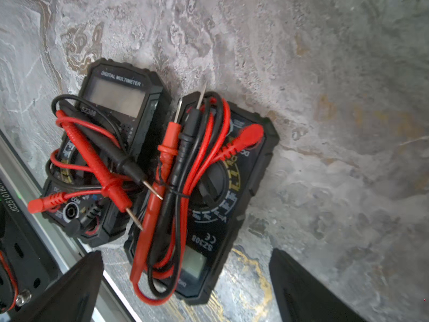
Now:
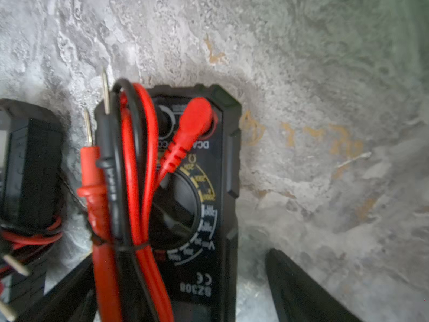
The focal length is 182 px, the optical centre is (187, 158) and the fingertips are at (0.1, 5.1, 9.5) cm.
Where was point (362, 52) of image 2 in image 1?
[428, 56]
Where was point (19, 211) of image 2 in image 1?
[139, 152]
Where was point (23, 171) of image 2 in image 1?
[150, 124]
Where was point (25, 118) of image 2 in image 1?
[160, 86]
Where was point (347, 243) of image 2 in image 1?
[402, 209]
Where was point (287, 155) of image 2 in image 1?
[355, 132]
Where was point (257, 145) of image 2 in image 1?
[329, 122]
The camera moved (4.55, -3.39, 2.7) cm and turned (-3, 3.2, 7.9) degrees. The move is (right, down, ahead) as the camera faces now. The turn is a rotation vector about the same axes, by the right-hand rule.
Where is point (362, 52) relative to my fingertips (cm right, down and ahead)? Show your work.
In image 1: (428, 56)
Lens distortion: small
With the camera's turn undone = (428, 56) rotated by (3, -3.2, -7.9) degrees = (394, 20)
Disparity in x = 394 - 362 = 32 px
Pixels from centre = 394 - 187 = 207 px
Depth = (focal length × move right - pixels from centre × move ahead) / disparity = (182 × 4.55 - 207 × 2.7) / 32 = (828.1 - 558.9) / 32 = 269.2 / 32 = 8.4 cm
Right of the camera ≈ 8.1 cm
Down from the camera ≈ -4.6 cm
From the fingertips = (right, down, depth) - fingertips = (8.1, -4.6, 8.4) - (0.1, 5.1, 9.5) = (8.0, -9.7, -1.1) cm
Between the fingers? no
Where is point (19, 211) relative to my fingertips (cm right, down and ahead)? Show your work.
In image 1: (139, 152)
Lens distortion: small
With the camera's turn undone = (139, 152) rotated by (3, -3.2, -7.9) degrees = (127, 150)
Disparity in x = 127 - 19 = 108 px
Pixels from centre = 127 - 187 = -60 px
Depth = (focal length × move right - pixels from centre × move ahead) / disparity = (182 × 4.55 - (-60) × 2.7) / 108 = (828.1 - (-162)) / 108 = 990.1 / 108 = 9.2 cm
Right of the camera ≈ -8.5 cm
Down from the camera ≈ 2.5 cm
From the fingertips = (right, down, depth) - fingertips = (-8.5, 2.5, 9.2) - (0.1, 5.1, 9.5) = (-8.6, -2.6, -0.3) cm
Between the fingers? no
